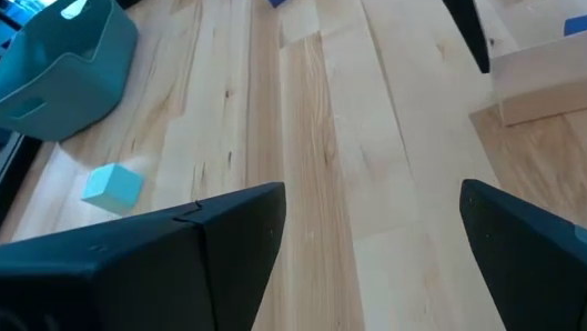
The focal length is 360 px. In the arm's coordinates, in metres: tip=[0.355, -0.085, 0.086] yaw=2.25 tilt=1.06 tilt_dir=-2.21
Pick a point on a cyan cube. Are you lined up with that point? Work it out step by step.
Cyan cube: pixel (111, 192)
Spot straight below the gripper: (437, 282)
Offset right in the image ≈ -0.249 m
Offset up in the image ≈ 0.091 m
Image right, in the arm's axes = (cos(yaw), sin(yaw)) = (cos(2.25), sin(2.25)) = (-0.628, 0.778)
Image up, in the arm's axes = (-sin(yaw), cos(yaw)) = (-0.778, -0.628)
Move = offset right × image right + offset up × image up = -0.249 × (-0.628, 0.778) + 0.091 × (-0.778, -0.628) = (0.086, -0.251) m
Target = tip + move = (0.355, -0.085) + (0.086, -0.251) = (0.441, -0.336) m
Length of the move = √(0.086² + (-0.251)²) = 0.265 m
Lined up (within 0.02 m)? 0.265 ≥ 0.02, so no
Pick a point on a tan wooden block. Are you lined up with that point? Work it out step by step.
Tan wooden block: pixel (570, 74)
Spot straight below the gripper: (437, 282)
Offset right in the image ≈ 0.088 m
Offset up in the image ≈ 0.083 m
Image right, in the arm's axes = (cos(yaw), sin(yaw)) = (cos(2.25), sin(2.25)) = (-0.628, 0.778)
Image up, in the arm's axes = (-sin(yaw), cos(yaw)) = (-0.778, -0.628)
Move = offset right × image right + offset up × image up = 0.088 × (-0.628, 0.778) + 0.083 × (-0.778, -0.628) = (-0.120, 0.016) m
Target = tip + move = (0.355, -0.085) + (-0.120, 0.016) = (0.235, -0.069) m
Length of the move = √((-0.120)² + 0.016²) = 0.121 m
Lined up (within 0.02 m)? 0.121 ≥ 0.02, so no
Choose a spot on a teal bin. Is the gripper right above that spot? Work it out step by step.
Teal bin: pixel (54, 84)
Spot straight below the gripper: (437, 282)
Offset right in the image ≈ -0.340 m
Offset up in the image ≈ 0.211 m
Image right, in the arm's axes = (cos(yaw), sin(yaw)) = (cos(2.25), sin(2.25)) = (-0.628, 0.778)
Image up, in the arm's axes = (-sin(yaw), cos(yaw)) = (-0.778, -0.628)
Move = offset right × image right + offset up × image up = -0.340 × (-0.628, 0.778) + 0.211 × (-0.778, -0.628) = (0.049, -0.397) m
Target = tip + move = (0.355, -0.085) + (0.049, -0.397) = (0.404, -0.482) m
Length of the move = √(0.049² + (-0.397)²) = 0.400 m
Lined up (within 0.02 m)? 0.400 ≥ 0.02, so no
